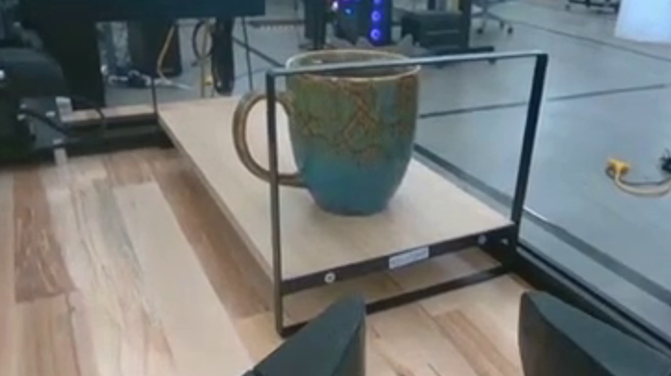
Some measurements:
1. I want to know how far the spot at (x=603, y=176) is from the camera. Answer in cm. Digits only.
297.7
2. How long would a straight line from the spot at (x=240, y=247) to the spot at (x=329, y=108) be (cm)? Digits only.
16.4
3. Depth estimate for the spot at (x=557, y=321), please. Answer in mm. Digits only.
87
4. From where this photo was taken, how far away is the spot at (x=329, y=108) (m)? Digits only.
0.427
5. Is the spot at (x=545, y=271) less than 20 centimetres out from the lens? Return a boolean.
false
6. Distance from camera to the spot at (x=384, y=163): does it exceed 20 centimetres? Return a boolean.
true
